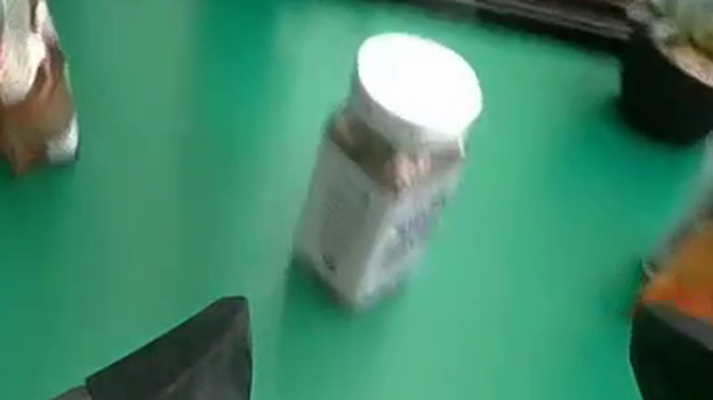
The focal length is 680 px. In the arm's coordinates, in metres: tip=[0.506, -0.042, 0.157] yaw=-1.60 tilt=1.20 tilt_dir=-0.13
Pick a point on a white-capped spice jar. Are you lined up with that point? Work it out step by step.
White-capped spice jar: at (386, 176)
Going straight down, the gripper lands: below the picture
Gap right in the picture ≈ 0.009 m
Gap up in the picture ≈ 0.119 m
Picture right, in the arm's axes = (cos(yaw), sin(yaw)) = (cos(-1.60), sin(-1.60)) = (-0.029, -1.000)
Picture up, in the arm's axes = (-sin(yaw), cos(yaw)) = (1.000, -0.029)
Move = gap right × picture right + gap up × picture up = 0.009 × (-0.029, -1.000) + 0.119 × (1.000, -0.029) = (0.119, -0.012) m
Target = tip + move = (0.506, -0.042) + (0.119, -0.012) = (0.625, -0.054) m
Length of the move = √(0.119² + (-0.012)²) = 0.120 m
Lined up (within 0.02 m)? 0.120 ≥ 0.02, so no
